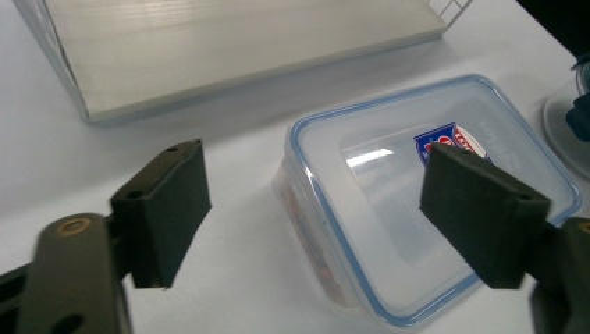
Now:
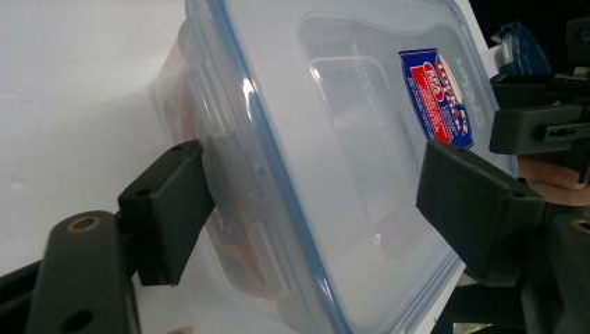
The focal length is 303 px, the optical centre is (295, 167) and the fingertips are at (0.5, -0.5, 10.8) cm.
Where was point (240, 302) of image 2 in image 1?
[338, 312]
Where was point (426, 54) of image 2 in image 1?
[442, 130]
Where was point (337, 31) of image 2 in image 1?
[364, 139]
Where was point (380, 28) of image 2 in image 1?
[401, 127]
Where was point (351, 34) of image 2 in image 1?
[374, 138]
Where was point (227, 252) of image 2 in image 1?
[321, 274]
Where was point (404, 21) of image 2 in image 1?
[422, 114]
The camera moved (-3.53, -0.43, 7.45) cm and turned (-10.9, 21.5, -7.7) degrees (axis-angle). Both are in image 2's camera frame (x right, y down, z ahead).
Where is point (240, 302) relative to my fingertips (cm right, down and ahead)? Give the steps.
Same point in image 1: (338, 312)
Lens distortion: small
Corrected for the turn = (338, 312) rotated by (10.9, -21.5, 7.7) degrees = (208, 246)
Parallax in y = 246 − 302 = -56 px
Pixels from centre = 246 − 167 = 79 px
Depth = (focal length × move down − pixels from centre × move ahead) / parallax = (303 × (-0.43) − 79 × 7.45) / (-56) = (-130.29 − 588.55) / (-56) = -718.84 / (-56) = 12.8 cm
Right of the camera = (x − centre x) × depth / focal length = (240 − 295) × 12.8 / 303 = -2.3 cm
Down from the camera = (y − centre y) × depth / focal length = (302 − 167) × 12.8 / 303 = 5.7 cm
Offset = (right, down, depth) − fingertips = (-2.3, 5.7, 12.8) − (0.5, -0.5, 10.8) = (-2.8, 6.2, 2.0) cm
Is that point where the fingertips would close? no
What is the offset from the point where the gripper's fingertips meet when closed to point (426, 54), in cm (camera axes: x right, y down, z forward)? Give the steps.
Same point in image 1: (442, 130)
Lens distortion: small
Corrected for the turn = (442, 130) rotated by (10.9, -21.5, 7.7) degrees = (328, 88)
Parallax in x = 328 − 426 = -98 px
Pixels from centre = 328 − 295 = 33 px
Depth = (focal length × move right − pixels from centre × move ahead) / parallax = (303 × (-3.53) − 33 × 7.45) / (-98) = (-1069.59 − 245.85) / (-98) = -1315.44 / (-98) = 13.4 cm
Right of the camera = (x − centre x) × depth / focal length = (426 − 295) × 13.4 / 303 = 5.8 cm
Down from the camera = (y − centre y) × depth / focal length = (54 − 167) × 13.4 / 303 = -5.0 cm
Offset = (right, down, depth) − fingertips = (5.8, -5.0, 13.4) − (0.5, -0.5, 10.8) = (5.3, -4.5, 2.6) cm
Is that point where the fingertips would close? no
